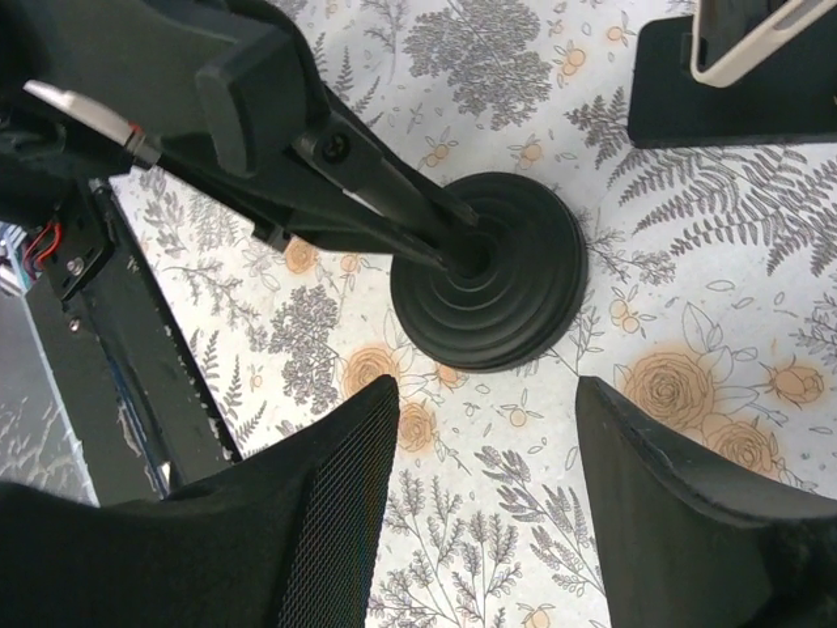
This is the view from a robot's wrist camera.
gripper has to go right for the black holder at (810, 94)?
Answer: Yep.
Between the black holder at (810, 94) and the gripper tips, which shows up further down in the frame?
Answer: The gripper tips are further down in the frame.
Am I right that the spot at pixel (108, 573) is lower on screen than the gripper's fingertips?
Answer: Yep.
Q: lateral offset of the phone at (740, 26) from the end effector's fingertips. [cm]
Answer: It comes to 8.8cm to the right.
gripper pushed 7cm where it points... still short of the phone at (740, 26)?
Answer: Yep.
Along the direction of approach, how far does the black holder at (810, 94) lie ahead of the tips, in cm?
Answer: Roughly 16.7cm ahead of the tips.
